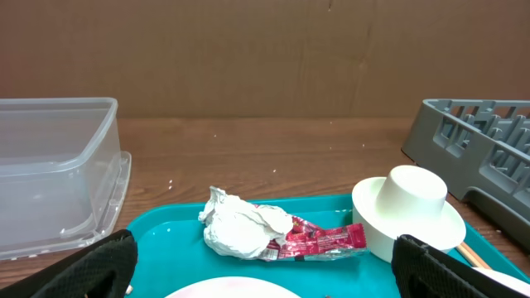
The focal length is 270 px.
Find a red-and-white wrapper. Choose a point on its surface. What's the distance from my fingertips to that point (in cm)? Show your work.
Where the fingertips would meet: pixel (263, 245), depth ≈ 9.5 cm
Red-and-white wrapper: pixel (315, 243), depth ≈ 28.1 cm
Ahead = object depth - fingertip depth = 28.1 - 9.5 = 18.6 cm
Right of the fingertips ≈ 5.3 cm
Down from the fingertips ≈ 6.4 cm
Total distance = √(ahead² + right² + down²) = √(18.6² + 5.3² + 6.4²) = 20.4 cm
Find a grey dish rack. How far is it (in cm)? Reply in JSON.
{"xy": [468, 140], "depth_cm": 40.5}
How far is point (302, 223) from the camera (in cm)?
29.9
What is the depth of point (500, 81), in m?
0.688
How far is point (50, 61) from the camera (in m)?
0.505
